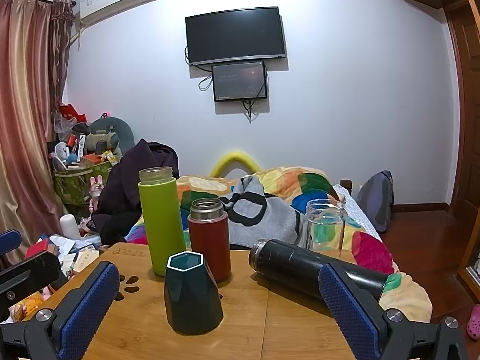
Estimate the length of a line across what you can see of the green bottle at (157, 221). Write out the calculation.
Physical span: about 5.9 cm
Opposite edges: (145, 224), (180, 218)
Apparent span = sqrt((180 - 145)^2 + (224 - 218)^2) = 36 px
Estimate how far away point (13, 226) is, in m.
1.293
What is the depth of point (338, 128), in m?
1.647
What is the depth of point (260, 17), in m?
1.393
